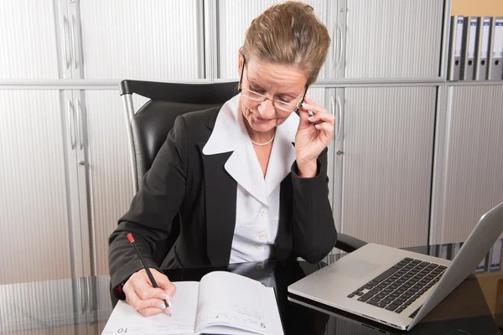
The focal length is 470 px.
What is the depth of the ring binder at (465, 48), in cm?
264.1
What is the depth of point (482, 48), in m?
2.625
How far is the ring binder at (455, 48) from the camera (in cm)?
264.5
